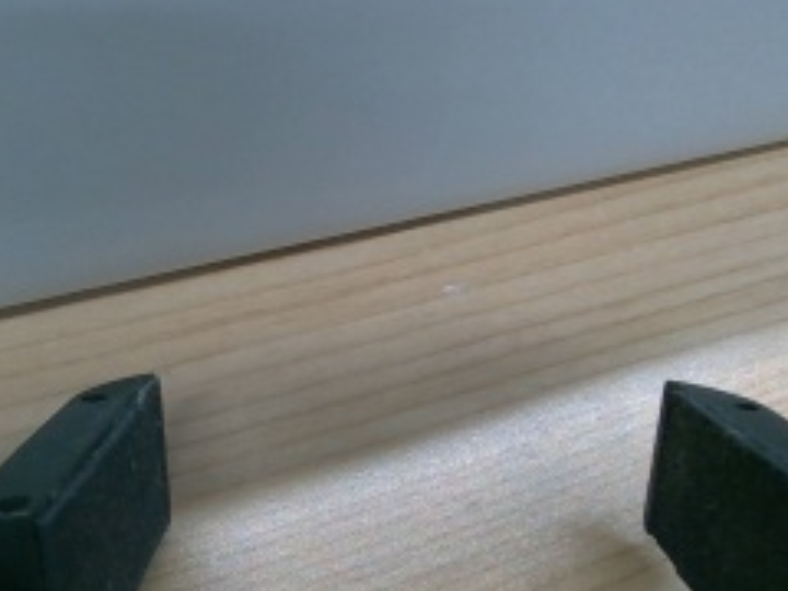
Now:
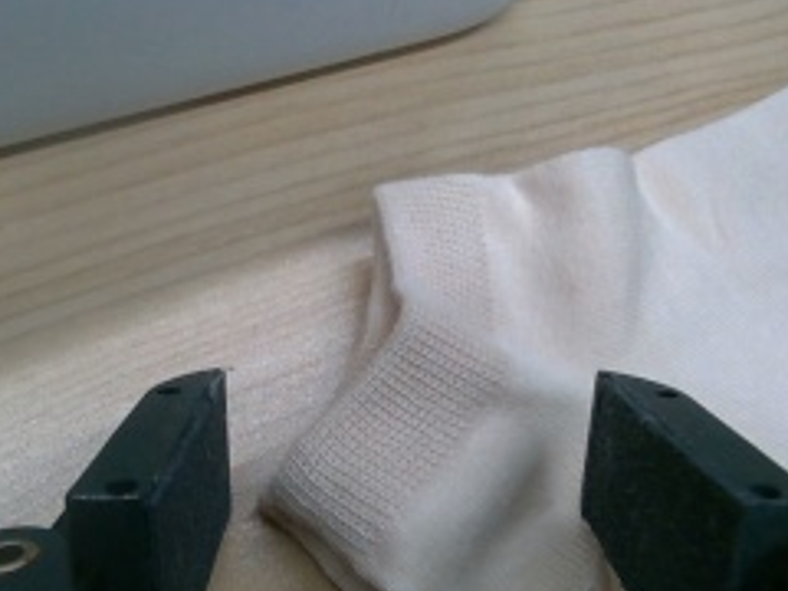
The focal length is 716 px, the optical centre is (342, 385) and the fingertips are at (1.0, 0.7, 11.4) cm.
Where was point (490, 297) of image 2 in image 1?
out of view
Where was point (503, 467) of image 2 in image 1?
out of view
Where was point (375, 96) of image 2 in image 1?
out of view
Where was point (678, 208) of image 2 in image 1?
out of view
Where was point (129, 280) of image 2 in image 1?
[761, 309]
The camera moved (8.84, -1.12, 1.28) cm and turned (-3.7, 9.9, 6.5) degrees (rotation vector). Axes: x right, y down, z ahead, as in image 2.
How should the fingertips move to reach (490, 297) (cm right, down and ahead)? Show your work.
In image 1: out of view, so can't triangulate
Depth by eye ≈ 10.6 cm
Right of the camera = (x - centre x) · depth / focal length = (490 - 342) · 10.6 / 716 = 2.2 cm
Down from the camera = (y - centre y) · depth / focal length = (297 - 385) · 10.6 / 716 = -1.3 cm
From the fingertips = (right, down, depth) - fingertips = (2.2, -1.3, 10.6) - (1.0, 0.7, 11.4) = (1.2, -2.0, -0.8) cm
Is that point where the fingertips would close? no
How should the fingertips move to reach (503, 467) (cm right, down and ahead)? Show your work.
In image 1: out of view, so can't triangulate
Depth by eye ≈ 9.6 cm
Right of the camera = (x - centre x) · depth / focal length = (503 - 342) · 9.6 / 716 = 2.2 cm
Down from the camera = (y - centre y) · depth / focal length = (467 - 385) · 9.6 / 716 = 1.1 cm
From the fingertips = (right, down, depth) - fingertips = (2.2, 1.1, 9.6) - (1.0, 0.7, 11.4) = (1.2, 0.4, -1.8) cm
Is that point where the fingertips would close? yes
